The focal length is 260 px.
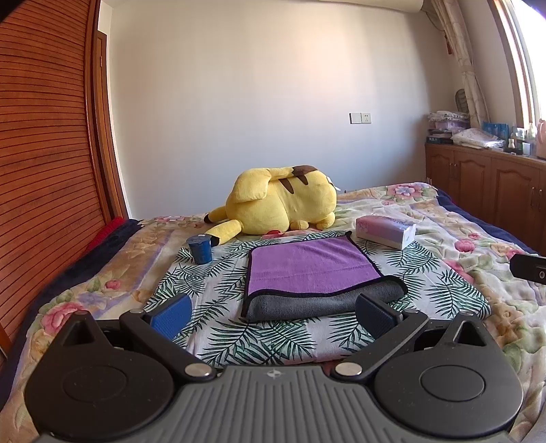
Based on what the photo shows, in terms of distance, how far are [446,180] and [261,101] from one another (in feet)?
4.861

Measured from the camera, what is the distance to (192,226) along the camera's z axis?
3.285 ft

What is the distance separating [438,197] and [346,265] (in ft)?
2.524

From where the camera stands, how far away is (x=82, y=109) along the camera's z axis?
70.6 cm

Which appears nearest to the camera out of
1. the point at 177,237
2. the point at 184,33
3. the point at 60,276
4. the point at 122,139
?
the point at 60,276

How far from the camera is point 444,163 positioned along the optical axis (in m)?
1.562

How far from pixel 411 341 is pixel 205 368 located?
0.220ft

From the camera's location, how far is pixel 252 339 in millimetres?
364

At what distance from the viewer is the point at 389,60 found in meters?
1.569

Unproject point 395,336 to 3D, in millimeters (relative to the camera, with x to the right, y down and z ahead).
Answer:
(41, 38, 72)

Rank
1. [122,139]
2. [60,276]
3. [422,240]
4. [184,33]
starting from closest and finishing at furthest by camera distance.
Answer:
[60,276], [422,240], [184,33], [122,139]

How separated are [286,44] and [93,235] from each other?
68.39 inches

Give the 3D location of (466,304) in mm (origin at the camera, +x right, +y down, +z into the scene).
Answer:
(350, 145, 344)

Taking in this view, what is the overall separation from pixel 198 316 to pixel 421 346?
1.391 ft

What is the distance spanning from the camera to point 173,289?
1.738ft

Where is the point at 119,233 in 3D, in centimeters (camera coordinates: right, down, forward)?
(-58.8, 4.0, 85.0)

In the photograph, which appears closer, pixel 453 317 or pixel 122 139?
pixel 453 317

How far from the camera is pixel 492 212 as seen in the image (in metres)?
1.105

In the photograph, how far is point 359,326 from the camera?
0.356m

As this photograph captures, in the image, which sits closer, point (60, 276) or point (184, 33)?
point (60, 276)

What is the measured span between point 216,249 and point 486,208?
61.27 inches

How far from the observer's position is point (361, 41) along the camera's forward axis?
1.526 meters

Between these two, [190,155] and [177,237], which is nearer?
[177,237]
